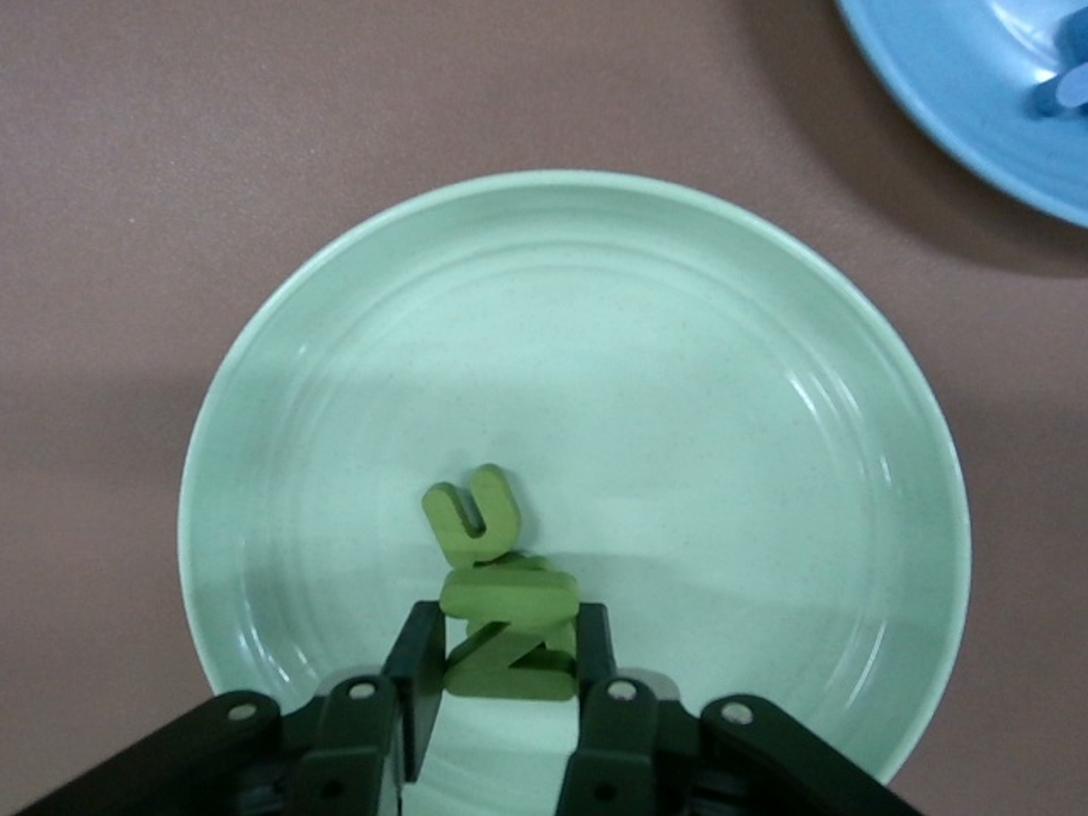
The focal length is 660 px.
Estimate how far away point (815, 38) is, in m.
0.163
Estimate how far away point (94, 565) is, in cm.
20.3
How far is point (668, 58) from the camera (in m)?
0.166
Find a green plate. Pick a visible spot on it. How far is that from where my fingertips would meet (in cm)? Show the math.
Where the fingertips would meet: pixel (508, 664), depth ≈ 16.4 cm
Green plate: pixel (719, 437), depth ≈ 17.8 cm
Ahead = object depth - fingertip depth = 17.8 - 16.4 = 1.4 cm
Right of the fingertips ≈ 5.6 cm
Down from the fingertips ≈ -5.6 cm
Total distance = sqrt(ahead^2 + right^2 + down^2) = sqrt(1.4^2 + 5.6^2 + (-5.6)^2) = 8.0 cm
